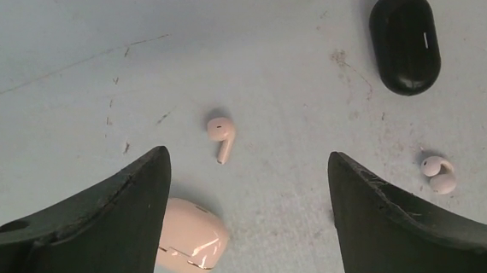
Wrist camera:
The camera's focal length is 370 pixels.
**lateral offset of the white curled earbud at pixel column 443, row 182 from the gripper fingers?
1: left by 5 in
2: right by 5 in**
2

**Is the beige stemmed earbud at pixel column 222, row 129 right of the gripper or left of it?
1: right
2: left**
2

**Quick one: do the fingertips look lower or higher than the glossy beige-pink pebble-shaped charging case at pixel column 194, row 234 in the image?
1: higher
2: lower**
1

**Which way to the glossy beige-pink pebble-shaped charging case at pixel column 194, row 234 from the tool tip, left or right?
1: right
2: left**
2

